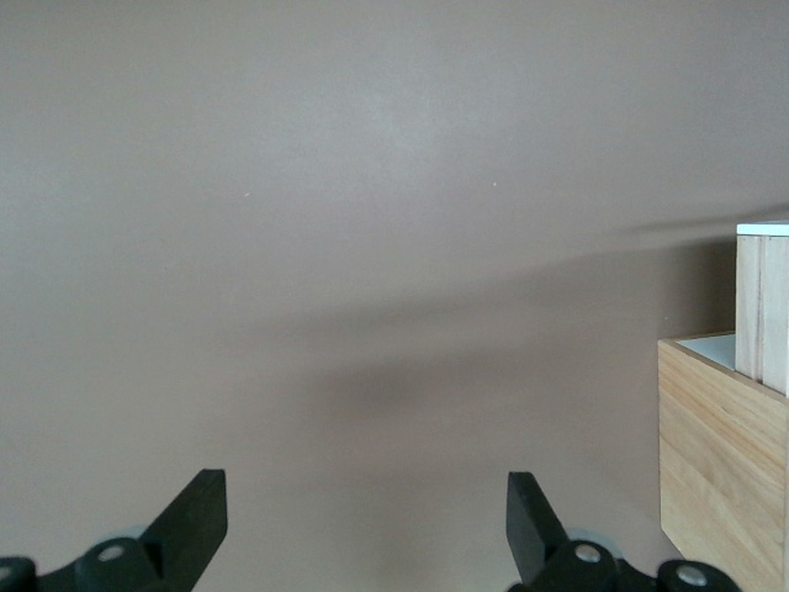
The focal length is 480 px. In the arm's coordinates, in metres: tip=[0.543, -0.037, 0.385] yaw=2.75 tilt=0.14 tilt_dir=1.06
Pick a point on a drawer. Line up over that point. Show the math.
Drawer: pixel (761, 302)
Spot straight below the gripper: (394, 279)
Error right in the image ≈ 0.317 m
Error up in the image ≈ -0.002 m
Image right, in the arm's axes = (cos(yaw), sin(yaw)) = (cos(2.75), sin(2.75)) = (-0.924, 0.382)
Image up, in the arm's axes = (-sin(yaw), cos(yaw)) = (-0.382, -0.924)
Move = error right * image right + error up * image up = 0.317 * (-0.924, 0.382) + (-0.002) * (-0.382, -0.924) = (-0.292, 0.123) m
Target = tip + move = (0.543, -0.037) + (-0.292, 0.123) = (0.251, 0.086) m
Distance to move = sqrt((-0.292)^2 + 0.123^2) = 0.317 m
Lined up to begin with (within 0.02 m)? 0.317 >= 0.02, so no
